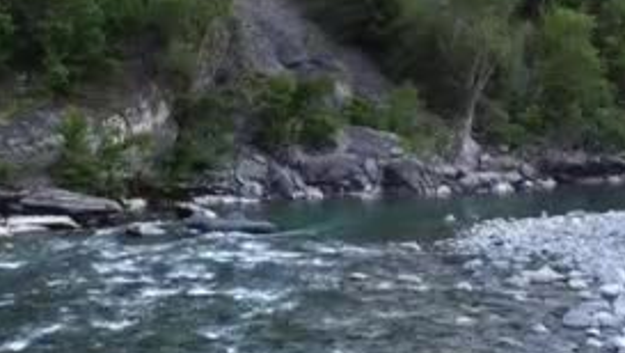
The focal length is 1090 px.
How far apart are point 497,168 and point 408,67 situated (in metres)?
8.12

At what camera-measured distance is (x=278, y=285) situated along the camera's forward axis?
65.5 feet

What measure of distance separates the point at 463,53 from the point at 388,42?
499 cm

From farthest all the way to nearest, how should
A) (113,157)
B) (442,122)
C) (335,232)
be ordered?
1. (442,122)
2. (113,157)
3. (335,232)

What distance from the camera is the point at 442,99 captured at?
5542 centimetres

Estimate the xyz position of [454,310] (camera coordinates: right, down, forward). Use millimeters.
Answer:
(2230, 2102, 17482)

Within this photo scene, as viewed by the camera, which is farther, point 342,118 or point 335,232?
point 342,118

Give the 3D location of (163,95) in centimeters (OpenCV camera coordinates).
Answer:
(-584, -319, 4254)

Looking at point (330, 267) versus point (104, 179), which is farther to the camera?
point (104, 179)

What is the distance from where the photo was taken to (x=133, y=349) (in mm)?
14729

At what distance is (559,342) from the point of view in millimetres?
15009

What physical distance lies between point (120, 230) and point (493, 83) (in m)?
32.8

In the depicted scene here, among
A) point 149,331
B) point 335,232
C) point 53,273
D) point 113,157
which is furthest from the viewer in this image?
point 113,157

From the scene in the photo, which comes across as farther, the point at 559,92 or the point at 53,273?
the point at 559,92

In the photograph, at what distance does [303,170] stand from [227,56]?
7187 millimetres

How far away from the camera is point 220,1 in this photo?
44.0 metres

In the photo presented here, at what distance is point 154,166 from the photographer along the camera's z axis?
38353mm

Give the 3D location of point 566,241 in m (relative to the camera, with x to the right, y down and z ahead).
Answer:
(5.81, 1.48, 25.40)

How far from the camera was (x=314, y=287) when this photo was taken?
778 inches

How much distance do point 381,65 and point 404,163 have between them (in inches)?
501

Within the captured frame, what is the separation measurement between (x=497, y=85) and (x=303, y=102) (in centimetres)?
1570

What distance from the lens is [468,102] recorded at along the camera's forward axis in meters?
53.6

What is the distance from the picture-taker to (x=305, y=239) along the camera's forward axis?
89.6ft
